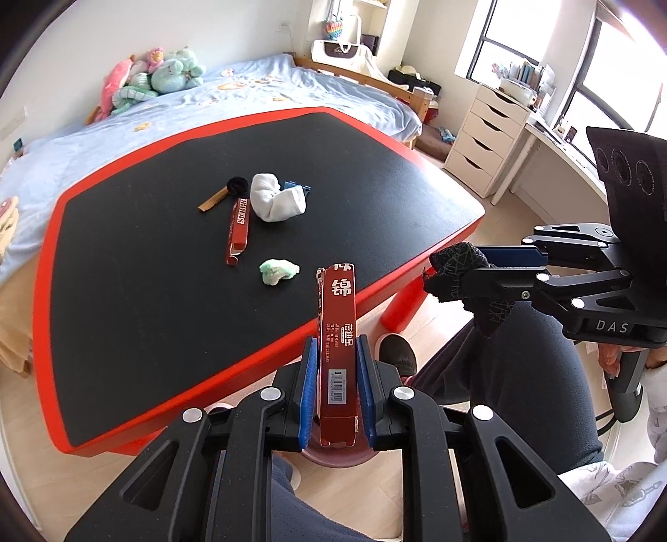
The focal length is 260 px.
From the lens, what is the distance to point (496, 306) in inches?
5.24

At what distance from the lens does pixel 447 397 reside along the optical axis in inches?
14.75

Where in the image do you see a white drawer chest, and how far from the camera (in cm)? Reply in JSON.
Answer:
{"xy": [487, 141], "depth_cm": 113.6}

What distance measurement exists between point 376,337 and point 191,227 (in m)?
0.595

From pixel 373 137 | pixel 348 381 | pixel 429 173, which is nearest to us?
pixel 348 381

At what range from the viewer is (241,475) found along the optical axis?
0.145 ft

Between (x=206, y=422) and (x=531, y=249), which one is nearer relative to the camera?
(x=206, y=422)

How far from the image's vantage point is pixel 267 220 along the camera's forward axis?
27.7 centimetres

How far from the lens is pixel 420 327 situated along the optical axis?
782mm

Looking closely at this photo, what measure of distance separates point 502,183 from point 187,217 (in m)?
1.648

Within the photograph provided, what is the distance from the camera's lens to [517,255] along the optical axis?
0.439ft

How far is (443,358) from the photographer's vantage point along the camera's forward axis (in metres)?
0.398

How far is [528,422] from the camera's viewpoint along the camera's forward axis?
18.9 cm

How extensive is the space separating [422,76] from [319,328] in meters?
2.423

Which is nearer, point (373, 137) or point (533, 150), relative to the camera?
point (373, 137)

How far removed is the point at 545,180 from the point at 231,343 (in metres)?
2.108

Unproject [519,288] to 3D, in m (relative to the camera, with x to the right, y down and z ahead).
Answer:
(0.096, 0.003, 0.110)

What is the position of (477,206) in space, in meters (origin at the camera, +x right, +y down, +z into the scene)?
(0.254, -0.137, 0.399)
